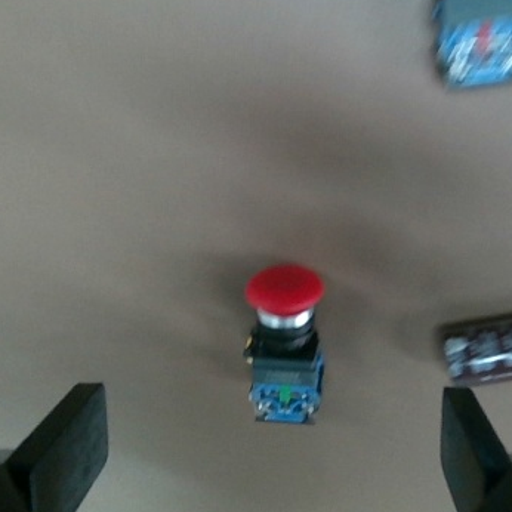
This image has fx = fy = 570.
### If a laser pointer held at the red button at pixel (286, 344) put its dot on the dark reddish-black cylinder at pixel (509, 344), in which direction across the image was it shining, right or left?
Right.

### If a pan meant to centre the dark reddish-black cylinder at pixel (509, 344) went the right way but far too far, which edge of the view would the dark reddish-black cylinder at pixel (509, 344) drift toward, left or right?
Left.

